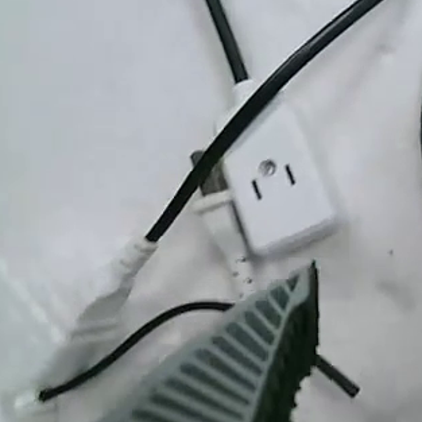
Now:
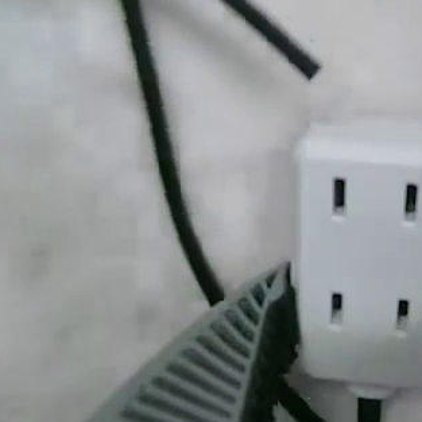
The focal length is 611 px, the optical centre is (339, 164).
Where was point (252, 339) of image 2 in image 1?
on the gripper
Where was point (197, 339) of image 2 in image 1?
on the gripper
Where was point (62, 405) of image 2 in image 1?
out of view
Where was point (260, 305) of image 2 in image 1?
on the gripper
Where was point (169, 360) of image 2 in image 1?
on the gripper
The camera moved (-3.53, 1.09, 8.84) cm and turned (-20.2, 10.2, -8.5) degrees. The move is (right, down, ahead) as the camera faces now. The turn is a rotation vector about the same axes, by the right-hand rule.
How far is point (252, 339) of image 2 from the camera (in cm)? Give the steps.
Same point in image 1: it moves with the camera, so can't triangulate
Estimated depth ≈ 10.1 cm
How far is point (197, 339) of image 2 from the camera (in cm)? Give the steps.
Same point in image 1: it moves with the camera, so can't triangulate
Estimated depth ≈ 10.0 cm
